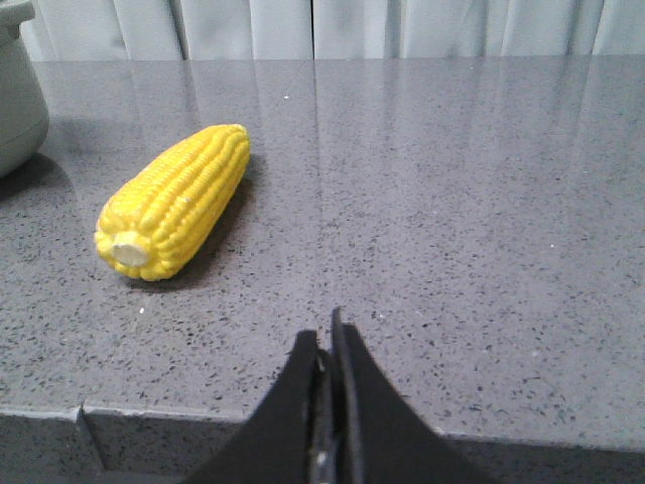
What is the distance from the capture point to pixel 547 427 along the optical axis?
0.178 m

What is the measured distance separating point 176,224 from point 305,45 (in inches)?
21.46

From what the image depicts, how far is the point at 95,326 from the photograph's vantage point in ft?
0.769

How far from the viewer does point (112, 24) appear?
740 millimetres

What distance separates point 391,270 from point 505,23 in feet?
1.837

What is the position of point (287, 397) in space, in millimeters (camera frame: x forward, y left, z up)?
(83, 5, -28)

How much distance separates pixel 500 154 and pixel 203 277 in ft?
0.842

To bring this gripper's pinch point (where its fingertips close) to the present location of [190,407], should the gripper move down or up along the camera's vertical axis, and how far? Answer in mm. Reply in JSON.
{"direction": "down", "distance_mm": 36}

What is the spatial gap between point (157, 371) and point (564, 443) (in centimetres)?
15.7

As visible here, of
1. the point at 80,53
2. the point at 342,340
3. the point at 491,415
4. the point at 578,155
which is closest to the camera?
the point at 342,340

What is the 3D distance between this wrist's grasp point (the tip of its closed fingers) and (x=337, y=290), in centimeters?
13.3

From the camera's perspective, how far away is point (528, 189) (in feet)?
1.113

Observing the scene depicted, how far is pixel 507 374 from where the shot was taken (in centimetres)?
20.0

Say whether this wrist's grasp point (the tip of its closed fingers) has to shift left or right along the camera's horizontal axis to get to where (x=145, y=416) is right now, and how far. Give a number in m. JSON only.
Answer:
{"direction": "left", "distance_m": 0.069}

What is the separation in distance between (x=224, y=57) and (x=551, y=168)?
0.535m

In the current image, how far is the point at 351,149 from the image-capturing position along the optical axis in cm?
41.6

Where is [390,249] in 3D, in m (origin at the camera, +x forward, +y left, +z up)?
(0.281, -0.040, -0.011)

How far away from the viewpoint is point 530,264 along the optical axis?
10.37 inches

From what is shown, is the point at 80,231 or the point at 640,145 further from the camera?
the point at 640,145

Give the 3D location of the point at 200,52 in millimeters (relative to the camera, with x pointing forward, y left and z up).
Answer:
(746, 178, 265)

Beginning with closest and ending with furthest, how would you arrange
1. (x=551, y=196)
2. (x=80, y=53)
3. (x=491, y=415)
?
(x=491, y=415)
(x=551, y=196)
(x=80, y=53)

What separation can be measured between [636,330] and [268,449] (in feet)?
0.688

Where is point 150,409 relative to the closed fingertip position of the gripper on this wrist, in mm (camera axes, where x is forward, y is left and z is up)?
(74, 67, -36)

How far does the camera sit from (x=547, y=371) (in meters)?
0.200

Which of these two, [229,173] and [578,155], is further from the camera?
[578,155]

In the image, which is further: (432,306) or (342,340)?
(432,306)

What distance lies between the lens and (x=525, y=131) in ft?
1.434
